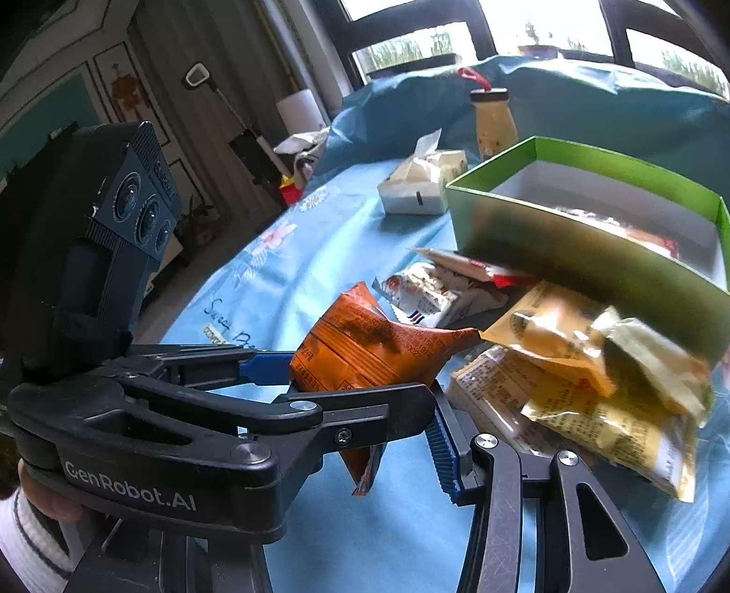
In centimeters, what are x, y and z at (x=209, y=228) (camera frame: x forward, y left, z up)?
(207.3, 126.3, 57.0)

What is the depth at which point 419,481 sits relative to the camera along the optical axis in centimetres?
13.3

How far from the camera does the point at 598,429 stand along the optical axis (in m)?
0.09

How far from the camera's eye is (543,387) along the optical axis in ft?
0.42

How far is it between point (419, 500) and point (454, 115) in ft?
2.00

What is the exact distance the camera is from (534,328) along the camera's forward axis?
0.445 feet

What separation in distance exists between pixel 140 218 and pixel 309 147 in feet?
2.54

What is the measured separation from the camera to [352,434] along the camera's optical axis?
0.225 ft

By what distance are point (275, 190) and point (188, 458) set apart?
136.4 centimetres

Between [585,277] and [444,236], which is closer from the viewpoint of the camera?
[585,277]

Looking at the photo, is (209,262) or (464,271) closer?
(464,271)

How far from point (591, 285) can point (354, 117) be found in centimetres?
70.2

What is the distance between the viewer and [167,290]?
5.716 ft

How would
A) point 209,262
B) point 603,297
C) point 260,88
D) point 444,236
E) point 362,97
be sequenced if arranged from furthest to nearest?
point 209,262 > point 260,88 > point 362,97 > point 444,236 > point 603,297

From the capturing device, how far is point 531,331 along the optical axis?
5.34 inches

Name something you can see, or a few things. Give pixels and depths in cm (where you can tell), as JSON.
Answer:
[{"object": "orange packet", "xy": [367, 343], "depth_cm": 10.2}, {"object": "striped sleeve", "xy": [21, 530]}, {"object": "green box", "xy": [577, 254], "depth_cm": 16.0}]

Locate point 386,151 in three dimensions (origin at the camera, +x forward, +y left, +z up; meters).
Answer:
(0.619, -0.052, 0.343)

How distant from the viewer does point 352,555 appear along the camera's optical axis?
10.6cm
